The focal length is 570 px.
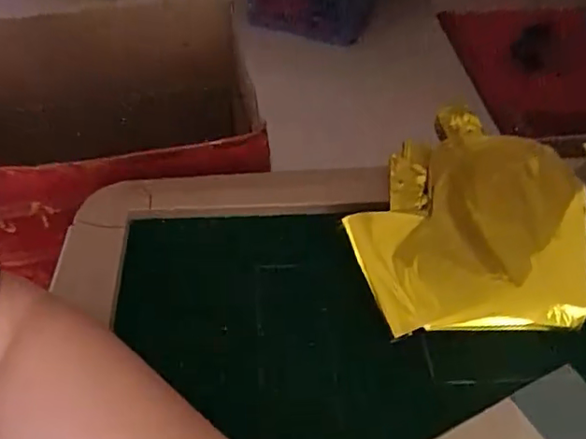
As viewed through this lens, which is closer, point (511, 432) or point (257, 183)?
point (511, 432)

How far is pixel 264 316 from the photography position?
513 millimetres

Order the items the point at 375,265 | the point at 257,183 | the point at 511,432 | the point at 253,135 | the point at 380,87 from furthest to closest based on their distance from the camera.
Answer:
the point at 380,87
the point at 253,135
the point at 257,183
the point at 375,265
the point at 511,432

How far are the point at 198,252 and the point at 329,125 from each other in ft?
0.893

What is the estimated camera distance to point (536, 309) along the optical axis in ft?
1.341

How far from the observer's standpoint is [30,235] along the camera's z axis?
0.599 meters

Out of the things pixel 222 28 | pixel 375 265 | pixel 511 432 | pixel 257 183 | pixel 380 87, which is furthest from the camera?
pixel 380 87

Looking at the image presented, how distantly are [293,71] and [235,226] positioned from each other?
0.178 metres

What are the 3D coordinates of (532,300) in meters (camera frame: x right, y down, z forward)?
(0.168, 0.057, 0.412)

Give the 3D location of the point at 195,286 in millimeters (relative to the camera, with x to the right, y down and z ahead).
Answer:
(-85, 58, 496)

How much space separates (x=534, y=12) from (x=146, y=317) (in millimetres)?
449

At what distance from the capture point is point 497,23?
0.541 m

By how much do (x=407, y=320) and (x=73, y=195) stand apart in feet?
1.161

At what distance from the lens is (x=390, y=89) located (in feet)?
2.110

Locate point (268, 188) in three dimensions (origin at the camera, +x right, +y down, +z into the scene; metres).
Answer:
(-0.021, -0.027, 0.497)

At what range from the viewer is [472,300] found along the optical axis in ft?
1.362

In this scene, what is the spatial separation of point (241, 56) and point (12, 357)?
1.042 ft

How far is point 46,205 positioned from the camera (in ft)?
1.856

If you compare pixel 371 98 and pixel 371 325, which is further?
pixel 371 98

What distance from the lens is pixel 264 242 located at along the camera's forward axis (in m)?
0.488

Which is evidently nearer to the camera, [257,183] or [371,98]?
[257,183]

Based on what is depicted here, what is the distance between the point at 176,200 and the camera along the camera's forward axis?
0.485 meters

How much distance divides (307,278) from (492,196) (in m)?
0.163
